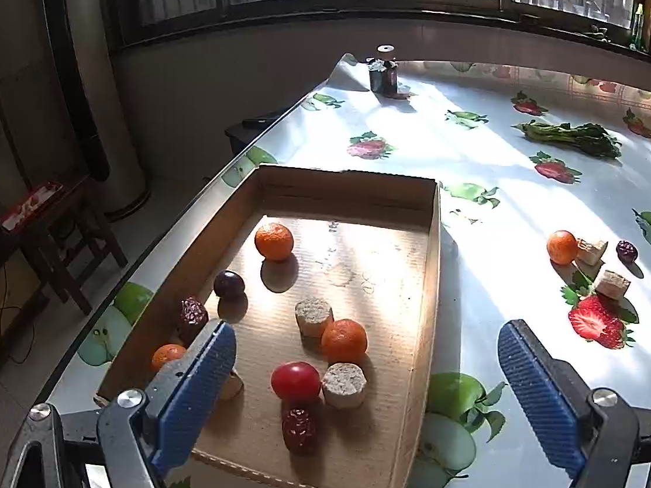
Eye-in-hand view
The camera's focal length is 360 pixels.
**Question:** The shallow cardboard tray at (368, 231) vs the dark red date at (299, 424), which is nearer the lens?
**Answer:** dark red date

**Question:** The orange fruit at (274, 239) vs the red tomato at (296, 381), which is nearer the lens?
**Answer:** red tomato

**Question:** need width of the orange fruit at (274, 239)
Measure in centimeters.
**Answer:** 3.5

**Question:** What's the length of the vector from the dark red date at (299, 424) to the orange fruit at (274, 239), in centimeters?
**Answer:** 16.4

